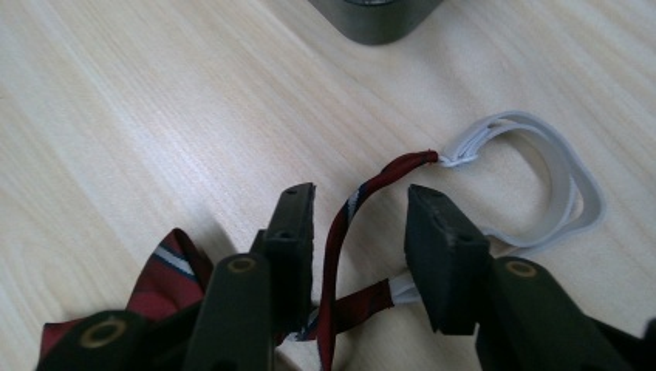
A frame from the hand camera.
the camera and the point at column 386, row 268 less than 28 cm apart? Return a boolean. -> True
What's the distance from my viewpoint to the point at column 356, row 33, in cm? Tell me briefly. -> 12 cm, roughly.
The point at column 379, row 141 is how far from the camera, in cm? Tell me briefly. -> 13 cm or so.
